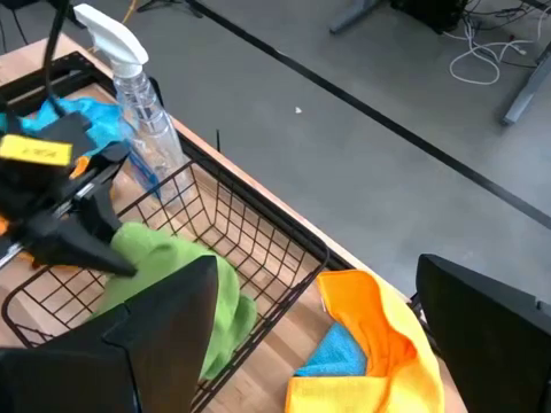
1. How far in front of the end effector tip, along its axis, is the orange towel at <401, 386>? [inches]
Around 9.2 inches.
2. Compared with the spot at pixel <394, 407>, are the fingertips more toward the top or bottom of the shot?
Top.
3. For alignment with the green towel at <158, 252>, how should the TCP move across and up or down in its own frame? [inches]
4.8 inches left, 3.7 inches down.
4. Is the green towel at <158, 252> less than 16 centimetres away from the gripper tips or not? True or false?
False.
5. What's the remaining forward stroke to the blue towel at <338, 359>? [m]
Around 0.271 metres.
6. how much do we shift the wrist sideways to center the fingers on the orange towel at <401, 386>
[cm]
12.3 centimetres right.
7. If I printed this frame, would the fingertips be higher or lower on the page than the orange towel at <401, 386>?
Higher.
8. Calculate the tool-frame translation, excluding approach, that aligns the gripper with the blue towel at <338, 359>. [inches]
2.1 inches right, 11.2 inches down.
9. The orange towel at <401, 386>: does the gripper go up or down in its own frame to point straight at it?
Down.
